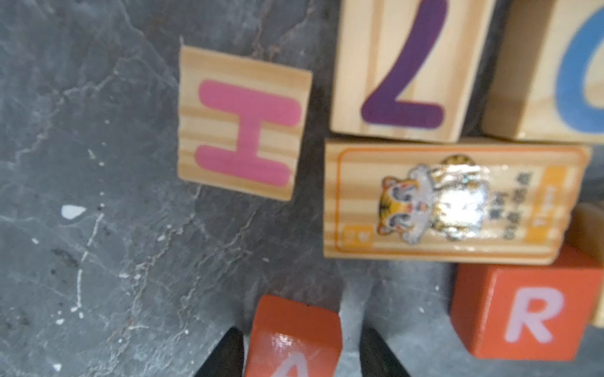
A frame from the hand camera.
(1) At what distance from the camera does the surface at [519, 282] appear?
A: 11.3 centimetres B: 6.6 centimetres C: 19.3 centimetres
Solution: B
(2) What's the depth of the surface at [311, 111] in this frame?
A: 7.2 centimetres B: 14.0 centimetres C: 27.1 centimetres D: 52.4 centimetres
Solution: A
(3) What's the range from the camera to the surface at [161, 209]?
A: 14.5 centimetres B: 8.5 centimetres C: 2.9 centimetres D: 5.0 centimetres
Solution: B
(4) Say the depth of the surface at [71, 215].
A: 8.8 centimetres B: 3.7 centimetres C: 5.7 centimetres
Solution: A
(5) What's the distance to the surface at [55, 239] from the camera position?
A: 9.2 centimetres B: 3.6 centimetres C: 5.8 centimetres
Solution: A
